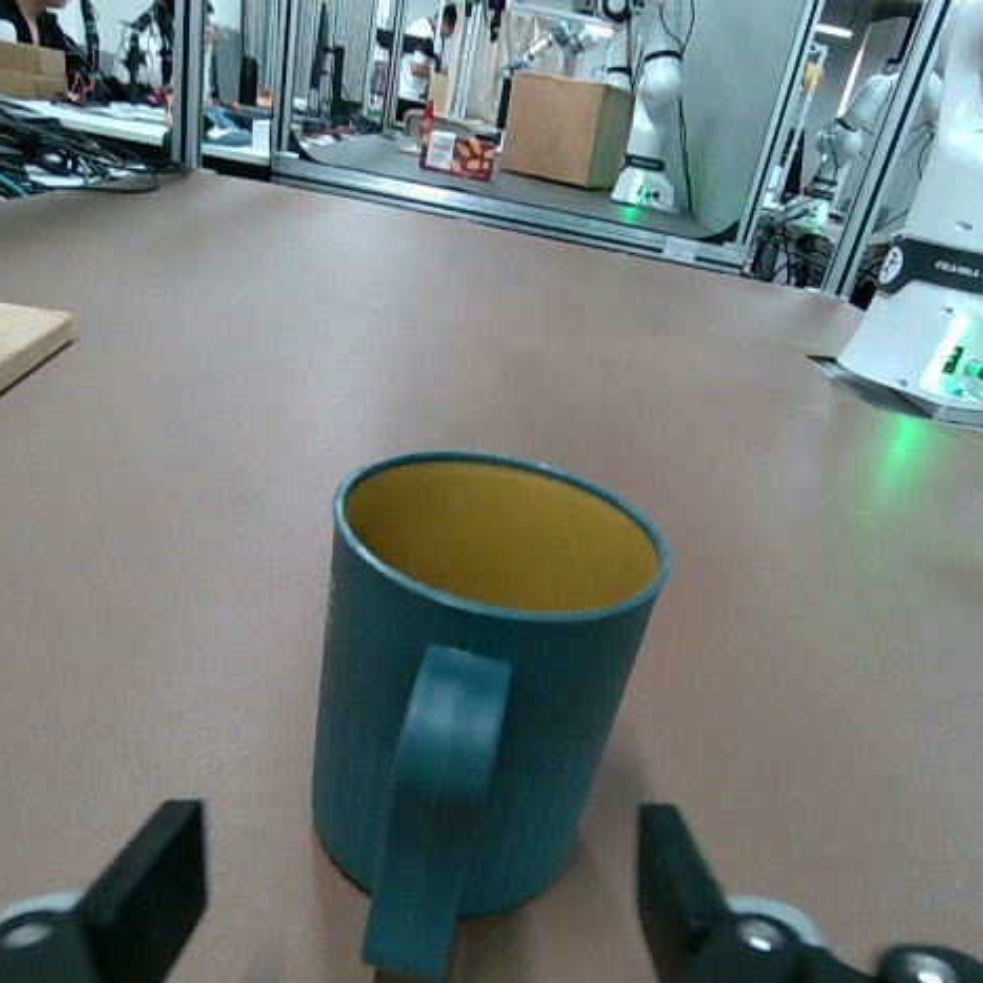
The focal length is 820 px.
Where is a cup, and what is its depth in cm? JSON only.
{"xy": [497, 584], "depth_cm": 24.5}
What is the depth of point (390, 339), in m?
0.686
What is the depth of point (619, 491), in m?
0.480
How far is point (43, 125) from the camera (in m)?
1.236
